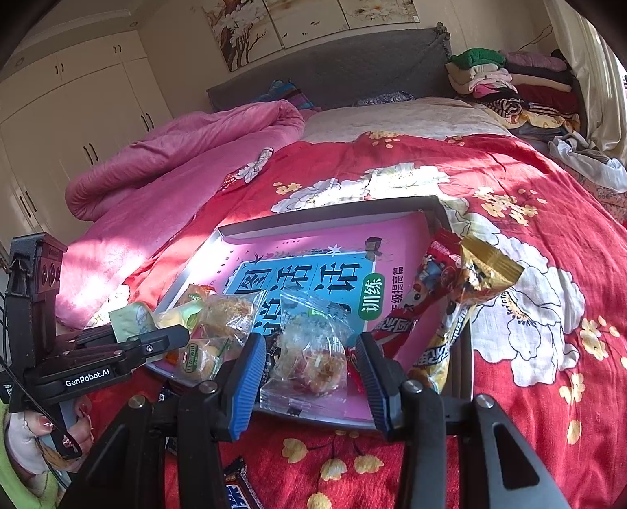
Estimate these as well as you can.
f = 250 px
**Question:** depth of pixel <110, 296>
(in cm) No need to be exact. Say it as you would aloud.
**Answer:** thirty-five centimetres

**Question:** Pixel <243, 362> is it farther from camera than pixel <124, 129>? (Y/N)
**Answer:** N

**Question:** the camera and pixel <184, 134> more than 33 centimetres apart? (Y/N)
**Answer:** Y

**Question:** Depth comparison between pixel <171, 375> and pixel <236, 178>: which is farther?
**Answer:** pixel <236, 178>

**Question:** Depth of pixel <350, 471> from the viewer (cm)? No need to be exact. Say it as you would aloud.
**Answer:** eleven centimetres

